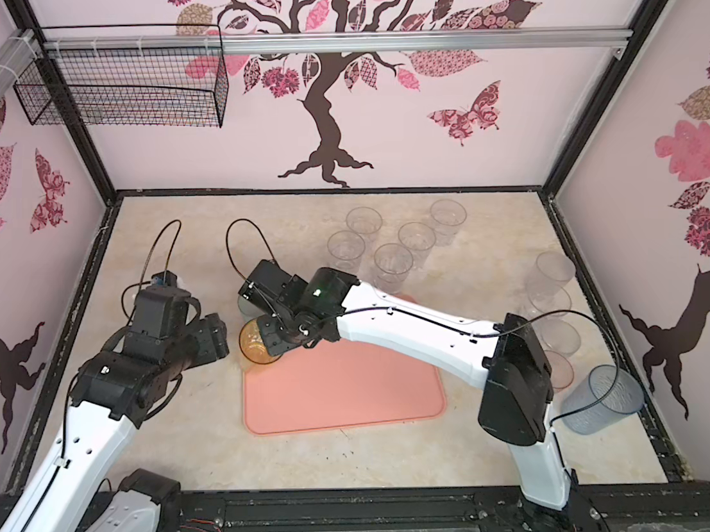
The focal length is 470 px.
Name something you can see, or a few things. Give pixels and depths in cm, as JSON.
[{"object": "clear cup", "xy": [418, 238], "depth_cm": 109.1}, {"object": "black base rail", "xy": [628, 520], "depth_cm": 76.6}, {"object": "clear cup", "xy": [446, 215], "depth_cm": 112.7}, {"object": "black wire basket", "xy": [77, 75], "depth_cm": 95.8}, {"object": "clear dotted cup right row", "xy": [557, 266], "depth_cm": 100.7}, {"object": "clear cup", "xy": [362, 222], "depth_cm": 112.9}]
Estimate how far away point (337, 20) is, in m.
0.93
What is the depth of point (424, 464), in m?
0.82
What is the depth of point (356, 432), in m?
0.85
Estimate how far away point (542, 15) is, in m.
0.93
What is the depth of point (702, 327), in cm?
80.9
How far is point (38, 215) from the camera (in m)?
0.97
